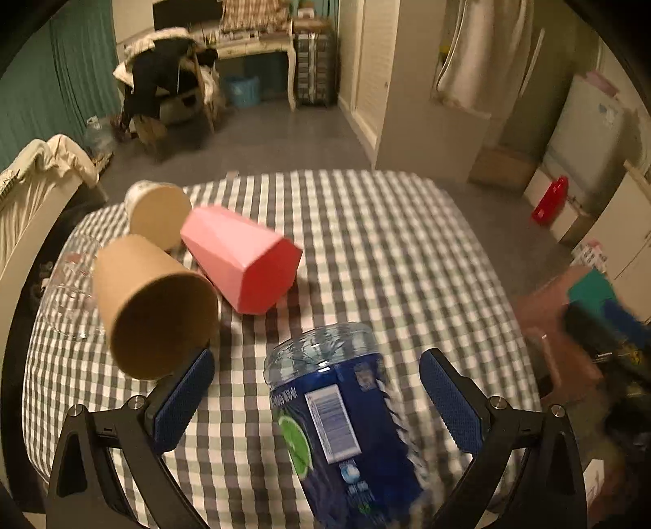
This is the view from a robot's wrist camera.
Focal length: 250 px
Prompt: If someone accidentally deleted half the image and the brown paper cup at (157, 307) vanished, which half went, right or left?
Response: left

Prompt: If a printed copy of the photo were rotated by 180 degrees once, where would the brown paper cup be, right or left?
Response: right

